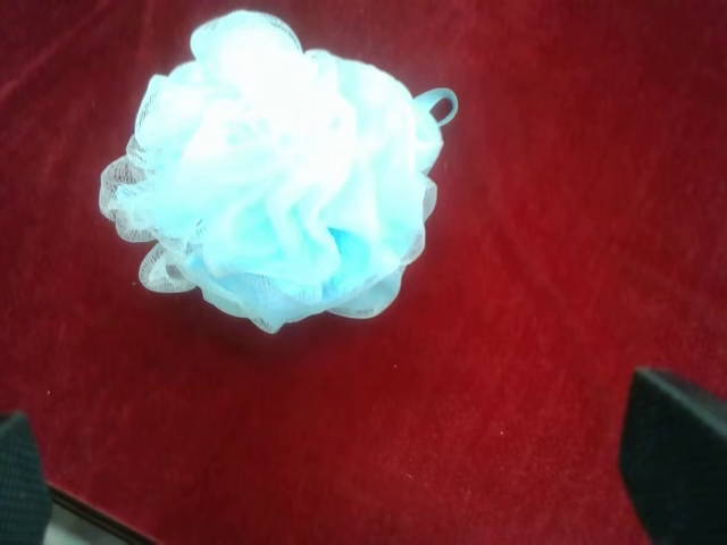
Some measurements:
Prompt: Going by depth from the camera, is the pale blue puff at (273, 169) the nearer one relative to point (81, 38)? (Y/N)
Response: Y.

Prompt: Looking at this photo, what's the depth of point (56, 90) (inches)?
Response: Its depth is about 16.5 in.

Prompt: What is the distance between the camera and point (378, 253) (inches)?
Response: Its depth is about 11.7 in.

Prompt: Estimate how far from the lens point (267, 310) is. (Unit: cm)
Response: Point (267, 310) sits about 29.6 cm away.

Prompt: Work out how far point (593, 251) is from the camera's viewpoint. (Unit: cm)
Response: It's 35.3 cm away.

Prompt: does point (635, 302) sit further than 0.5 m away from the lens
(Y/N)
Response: N.

